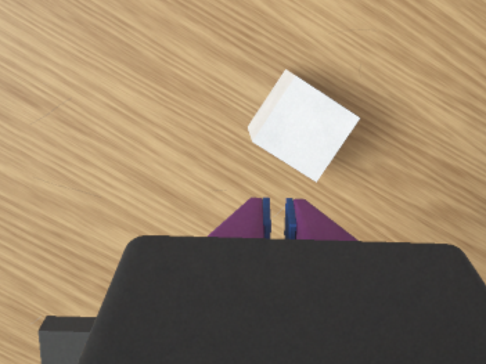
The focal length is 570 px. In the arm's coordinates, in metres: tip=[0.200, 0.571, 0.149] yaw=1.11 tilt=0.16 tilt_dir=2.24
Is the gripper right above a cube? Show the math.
Cube: at (301, 125)
Spot straight below the gripper: (248, 129)
Offset right in the image: about 0.024 m
Offset up in the image: about 0.011 m
Image right, in the arm's axes = (cos(yaw), sin(yaw)) = (cos(1.11), sin(1.11)) = (0.445, 0.896)
Image up, in the arm's axes = (-sin(yaw), cos(yaw)) = (-0.896, 0.445)
Move = offset right * image right + offset up * image up = 0.024 * (0.445, 0.896) + 0.011 * (-0.896, 0.445) = (0.001, 0.026) m
Goal = tip + move = (0.200, 0.571) + (0.001, 0.026) = (0.201, 0.597) m
Distance to move = sqrt(0.001^2 + 0.026^2) = 0.026 m
Lined up (within 0.02 m)? 0.026 >= 0.02, so no
